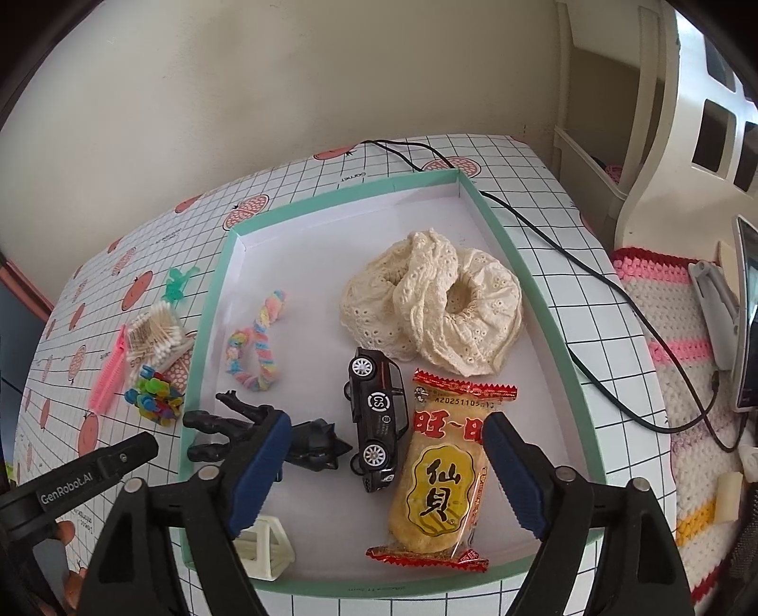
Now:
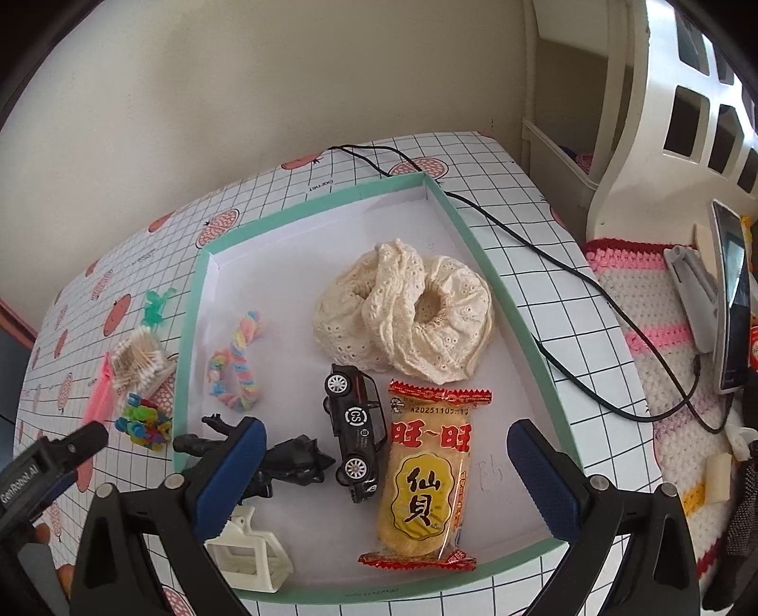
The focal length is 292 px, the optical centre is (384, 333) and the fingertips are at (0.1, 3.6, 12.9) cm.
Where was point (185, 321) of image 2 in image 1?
[207, 300]
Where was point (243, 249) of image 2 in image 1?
[271, 232]
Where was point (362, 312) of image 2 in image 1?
[392, 296]
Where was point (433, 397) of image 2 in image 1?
[458, 390]
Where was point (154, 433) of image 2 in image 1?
[164, 408]
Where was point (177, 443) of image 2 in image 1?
[187, 419]
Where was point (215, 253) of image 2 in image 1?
[243, 234]
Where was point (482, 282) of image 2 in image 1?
[513, 278]
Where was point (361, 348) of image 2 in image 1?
[388, 335]
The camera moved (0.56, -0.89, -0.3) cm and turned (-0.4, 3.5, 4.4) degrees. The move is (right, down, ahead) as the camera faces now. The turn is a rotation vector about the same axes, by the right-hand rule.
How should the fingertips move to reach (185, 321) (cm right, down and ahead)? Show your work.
In image 1: (207, 300)
Lens distortion: too large to triangulate
Depth by eye ≈ 19.5 cm
Right of the camera ≈ -16.0 cm
Down from the camera ≈ -1.0 cm
From the fingertips = (right, down, depth) - fingertips = (-16.0, -1.0, 19.5) - (0.1, 3.6, 12.9) = (-16.1, -4.6, 6.6) cm
Between the fingers? no
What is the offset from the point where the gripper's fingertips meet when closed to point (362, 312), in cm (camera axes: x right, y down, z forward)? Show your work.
In image 1: (392, 296)
Lens distortion: small
With the camera's turn undone = (392, 296) rotated by (0.4, -3.5, -4.4) degrees = (371, 294)
Disparity in y = 294 - 312 = -18 px
Pixels from centre = 294 - 333 = -39 px
Depth = (focal length · move down - pixels from centre · move ahead) / disparity = (292 · (-0.89) - (-39) · (-0.3)) / (-18) = (-259.88 - 11.7) / (-18) = -271.58 / (-18) = 15.1 cm
Right of the camera = (x - centre x) · depth / focal length = (362 - 384) · 15.1 / 292 = -1.1 cm
Down from the camera = (y - centre y) · depth / focal length = (312 - 333) · 15.1 / 292 = -1.1 cm
From the fingertips = (right, down, depth) - fingertips = (-1.1, -1.1, 15.1) - (0.1, 3.6, 12.9) = (-1.2, -4.7, 2.2) cm
Between the fingers? no
